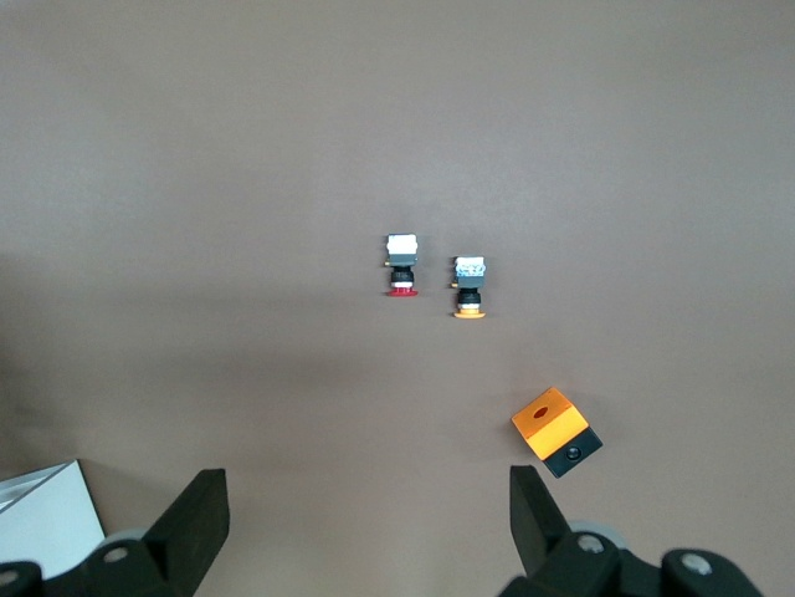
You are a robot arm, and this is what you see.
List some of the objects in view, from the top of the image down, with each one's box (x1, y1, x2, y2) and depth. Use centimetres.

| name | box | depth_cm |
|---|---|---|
| orange and black block | [512, 387, 602, 478] | 57.3 |
| white box | [0, 460, 104, 578] | 56.8 |

